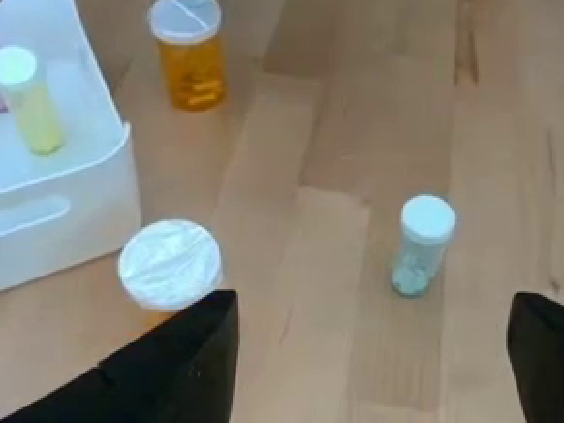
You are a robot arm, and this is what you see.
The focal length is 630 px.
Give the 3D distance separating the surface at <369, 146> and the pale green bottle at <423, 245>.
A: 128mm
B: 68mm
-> A
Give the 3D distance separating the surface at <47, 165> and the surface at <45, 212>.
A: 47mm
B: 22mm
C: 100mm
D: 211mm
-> C
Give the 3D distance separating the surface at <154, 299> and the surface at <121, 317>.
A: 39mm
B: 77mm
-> B
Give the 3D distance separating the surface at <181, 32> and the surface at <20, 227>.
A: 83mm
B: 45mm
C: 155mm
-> C
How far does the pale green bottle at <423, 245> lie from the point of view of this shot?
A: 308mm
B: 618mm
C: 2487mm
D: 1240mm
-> A
